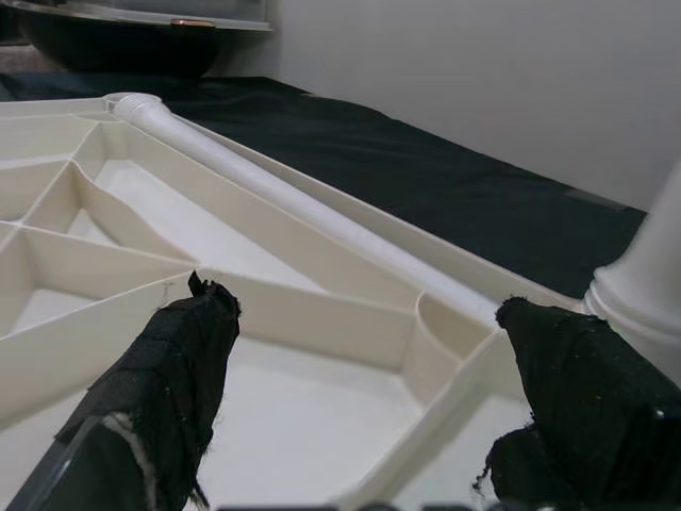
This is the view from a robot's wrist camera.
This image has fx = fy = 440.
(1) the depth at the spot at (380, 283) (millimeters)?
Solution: 230 millimeters
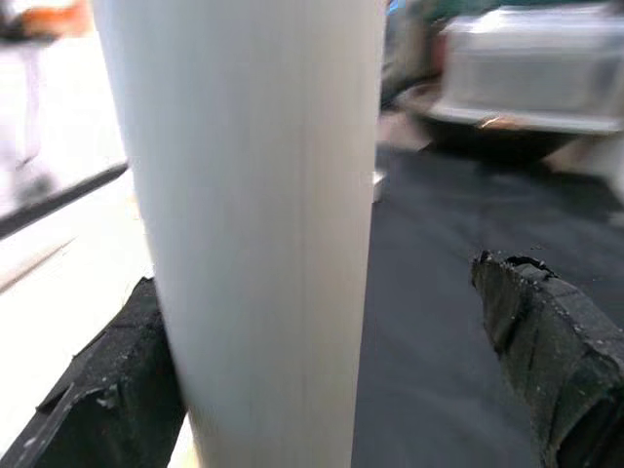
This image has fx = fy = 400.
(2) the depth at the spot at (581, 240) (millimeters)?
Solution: 486 millimeters
